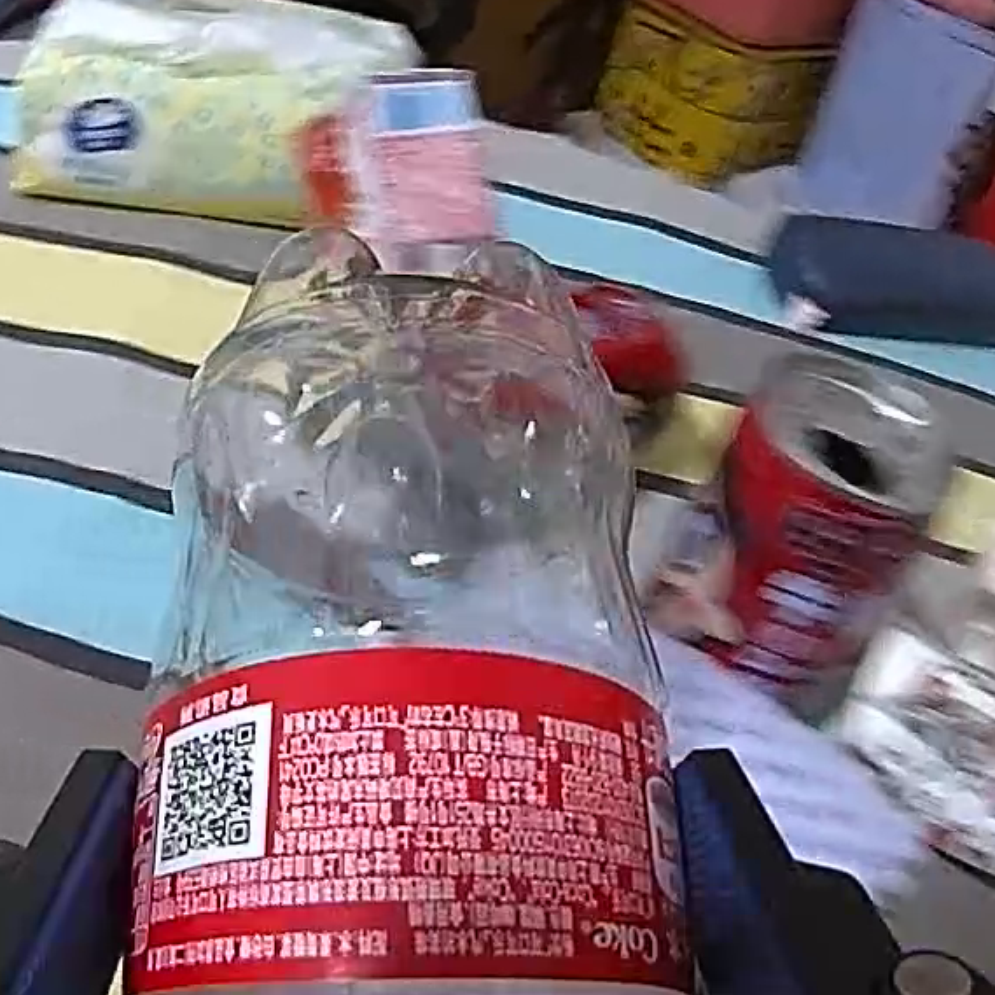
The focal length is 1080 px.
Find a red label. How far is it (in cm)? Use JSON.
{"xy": [361, 807], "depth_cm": 8.9}
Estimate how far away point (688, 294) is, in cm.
38.1
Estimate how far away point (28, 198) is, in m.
0.34
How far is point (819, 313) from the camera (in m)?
0.38
